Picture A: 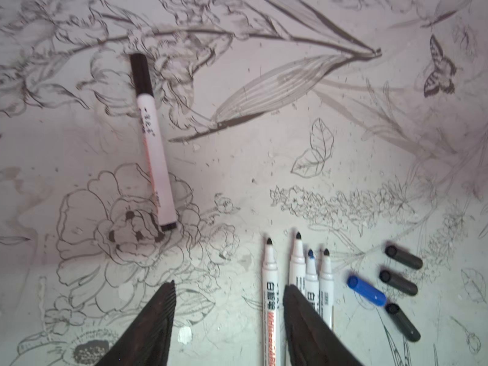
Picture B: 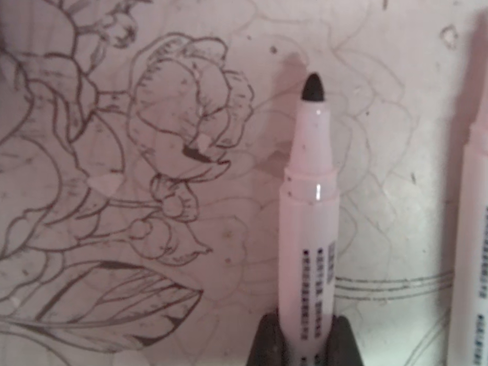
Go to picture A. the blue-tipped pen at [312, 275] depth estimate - 0.190 m
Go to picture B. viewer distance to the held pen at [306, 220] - 0.076 m
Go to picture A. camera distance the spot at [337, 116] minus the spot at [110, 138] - 0.073 m
